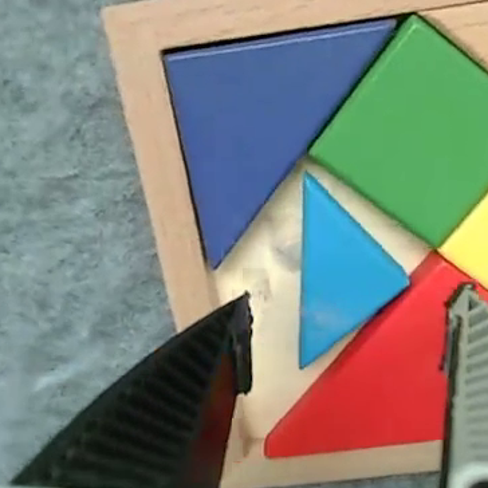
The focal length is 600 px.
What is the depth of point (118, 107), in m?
0.134
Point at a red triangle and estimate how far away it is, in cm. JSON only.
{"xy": [380, 396], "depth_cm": 14.6}
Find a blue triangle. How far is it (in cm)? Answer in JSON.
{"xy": [349, 275], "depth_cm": 13.9}
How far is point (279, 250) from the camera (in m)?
0.142
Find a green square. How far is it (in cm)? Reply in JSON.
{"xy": [429, 130], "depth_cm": 12.6}
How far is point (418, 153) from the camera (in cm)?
12.8
